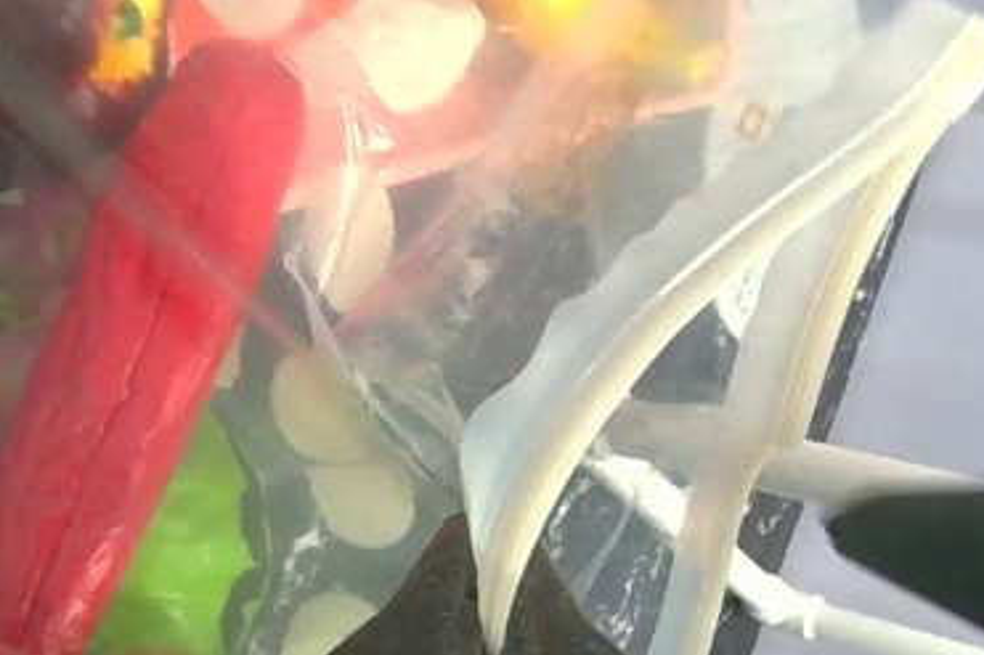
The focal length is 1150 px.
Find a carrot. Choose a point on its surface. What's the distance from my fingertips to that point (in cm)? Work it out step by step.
Where the fingertips would meet: pixel (489, 548), depth ~ 14.9 cm
Carrot: pixel (141, 332), depth ~ 18.4 cm
Forward = object depth - fingertip depth = 18.4 - 14.9 = 3.5 cm
Right of the fingertips ~ -5.6 cm
Down from the fingertips ~ -3.0 cm
Total distance = sqrt(forward**2 + right**2 + down**2) = sqrt(3.5**2 + (-5.6)**2 + (-3.0)**2) = 7.3 cm
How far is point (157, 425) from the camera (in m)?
0.183
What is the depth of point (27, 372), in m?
0.186
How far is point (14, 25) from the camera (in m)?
0.190
